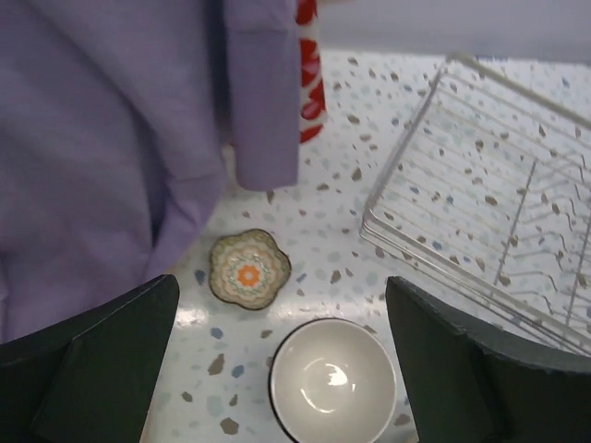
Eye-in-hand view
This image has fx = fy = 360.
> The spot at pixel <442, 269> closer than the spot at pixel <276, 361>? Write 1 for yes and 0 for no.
0
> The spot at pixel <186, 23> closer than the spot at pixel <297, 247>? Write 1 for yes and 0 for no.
1
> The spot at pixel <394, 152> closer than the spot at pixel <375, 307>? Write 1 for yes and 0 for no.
0
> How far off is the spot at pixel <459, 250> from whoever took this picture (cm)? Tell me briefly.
Maybe 52.2 cm.
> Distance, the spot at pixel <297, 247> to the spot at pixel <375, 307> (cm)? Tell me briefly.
13.0 cm
